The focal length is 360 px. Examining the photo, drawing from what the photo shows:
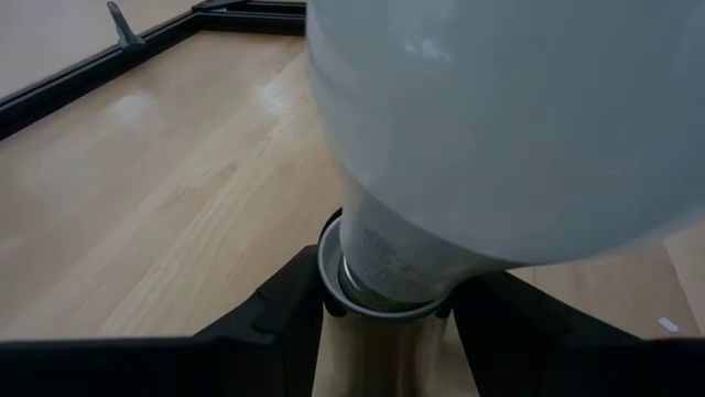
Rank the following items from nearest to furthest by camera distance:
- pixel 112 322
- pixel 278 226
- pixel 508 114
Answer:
pixel 508 114 → pixel 112 322 → pixel 278 226

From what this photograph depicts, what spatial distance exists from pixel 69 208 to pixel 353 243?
242 millimetres

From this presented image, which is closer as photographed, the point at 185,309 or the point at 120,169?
the point at 185,309

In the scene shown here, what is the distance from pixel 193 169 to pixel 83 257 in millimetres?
88

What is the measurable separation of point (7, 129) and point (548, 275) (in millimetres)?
428

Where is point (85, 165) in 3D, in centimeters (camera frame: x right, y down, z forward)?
(-20.2, -2.6, 26.3)

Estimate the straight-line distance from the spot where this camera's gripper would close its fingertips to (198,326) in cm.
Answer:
10.9

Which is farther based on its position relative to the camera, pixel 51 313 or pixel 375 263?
pixel 51 313

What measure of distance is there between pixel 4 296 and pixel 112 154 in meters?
0.125

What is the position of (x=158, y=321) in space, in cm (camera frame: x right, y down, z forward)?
(-9.4, 5.8, 16.9)

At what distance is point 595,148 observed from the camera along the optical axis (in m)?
0.041

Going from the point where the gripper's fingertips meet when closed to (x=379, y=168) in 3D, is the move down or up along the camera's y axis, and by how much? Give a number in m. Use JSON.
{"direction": "up", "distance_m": 0.024}

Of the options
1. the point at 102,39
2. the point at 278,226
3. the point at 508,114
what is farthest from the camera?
the point at 102,39

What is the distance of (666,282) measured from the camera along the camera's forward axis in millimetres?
176

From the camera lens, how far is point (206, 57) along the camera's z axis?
1.358ft

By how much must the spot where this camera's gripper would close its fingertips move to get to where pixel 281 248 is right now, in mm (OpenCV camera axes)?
(-52, 8, 91)

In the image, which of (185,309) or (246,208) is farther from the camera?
(246,208)

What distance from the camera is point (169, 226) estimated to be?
0.707ft

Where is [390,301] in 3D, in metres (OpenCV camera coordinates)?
(0.008, 0.024, 0.083)

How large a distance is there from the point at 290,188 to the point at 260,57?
0.781ft

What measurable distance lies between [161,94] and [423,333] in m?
0.360

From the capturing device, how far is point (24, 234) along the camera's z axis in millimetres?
214

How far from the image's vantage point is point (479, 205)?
0.159 ft

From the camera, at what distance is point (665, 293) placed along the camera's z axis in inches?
6.76

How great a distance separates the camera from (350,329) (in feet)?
0.298

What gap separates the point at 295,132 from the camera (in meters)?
0.288

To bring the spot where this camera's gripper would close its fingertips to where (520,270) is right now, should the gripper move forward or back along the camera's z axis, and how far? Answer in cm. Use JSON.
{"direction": "forward", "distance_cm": 7.4}
